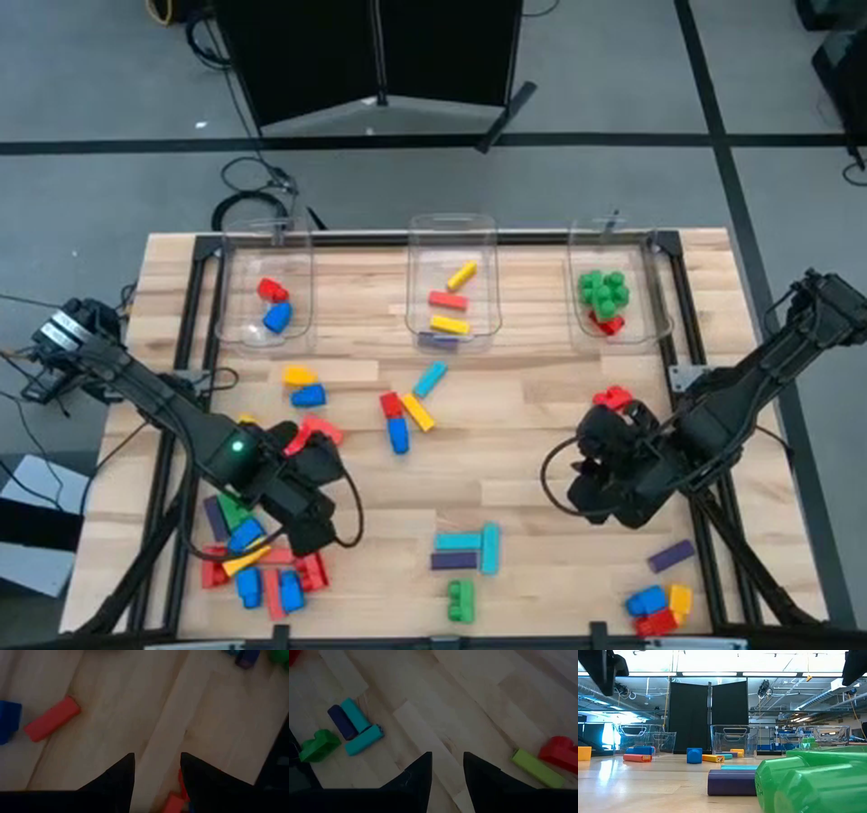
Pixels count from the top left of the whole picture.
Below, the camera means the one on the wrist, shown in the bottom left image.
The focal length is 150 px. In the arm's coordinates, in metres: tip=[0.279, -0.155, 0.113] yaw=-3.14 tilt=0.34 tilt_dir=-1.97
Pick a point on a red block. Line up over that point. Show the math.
Red block: pixel (51, 724)
Where the gripper would land: (141, 742)
Error right in the image ≈ -0.125 m
Error up in the image ≈ 0.027 m
Image right, in the arm's axes = (cos(yaw), sin(yaw)) = (cos(-3.14), sin(-3.14)) = (-1.000, -0.002)
Image up, in the arm's axes = (-sin(yaw), cos(yaw)) = (0.002, -1.000)
Move = error right * image right + error up * image up = -0.125 * (-1.000, -0.002) + 0.027 * (0.002, -1.000) = (0.125, -0.027) m
New position = tip + move = (0.279, -0.155) + (0.125, -0.027) = (0.404, -0.182) m
Length of the move = sqrt(0.125^2 + (-0.027)^2) = 0.128 m
Already lined up (within 0.02 m)? 0.128 >= 0.02, so no
